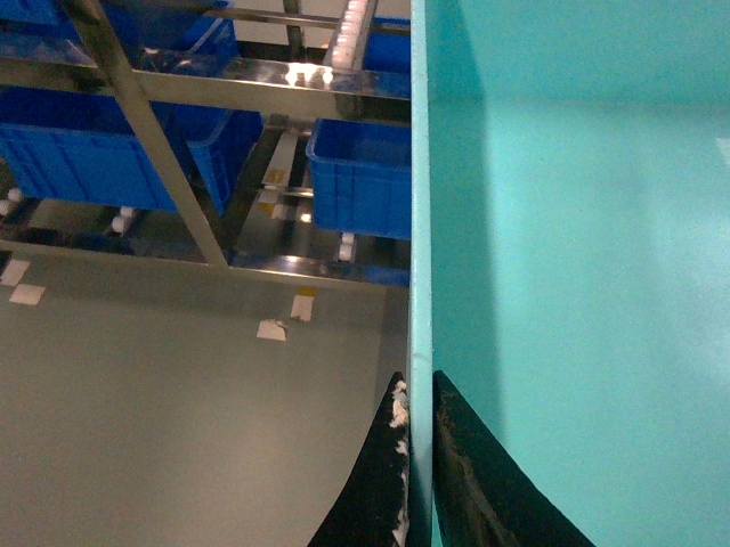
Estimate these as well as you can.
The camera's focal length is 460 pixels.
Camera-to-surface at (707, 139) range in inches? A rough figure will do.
9in.
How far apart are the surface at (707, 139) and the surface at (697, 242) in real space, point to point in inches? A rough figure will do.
2in.
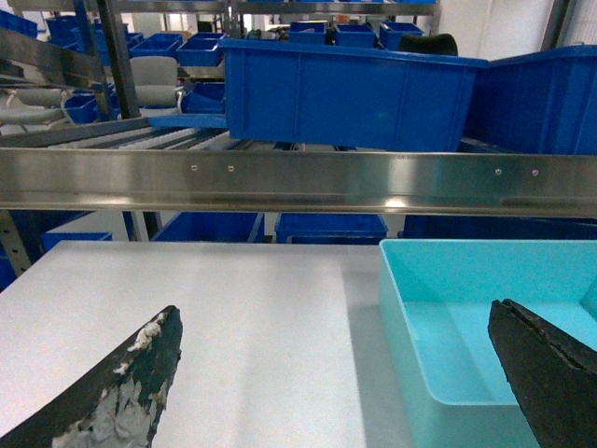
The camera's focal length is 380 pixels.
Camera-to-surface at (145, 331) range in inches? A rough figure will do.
3in.
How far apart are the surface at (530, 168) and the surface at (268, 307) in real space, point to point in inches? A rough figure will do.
17in.
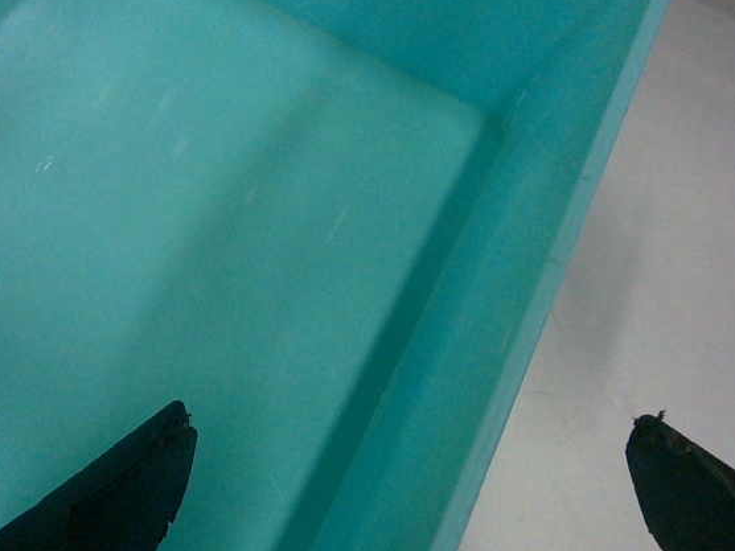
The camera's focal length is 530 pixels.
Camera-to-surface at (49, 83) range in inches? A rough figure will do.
8in.
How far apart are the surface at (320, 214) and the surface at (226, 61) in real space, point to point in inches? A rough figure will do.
3in.
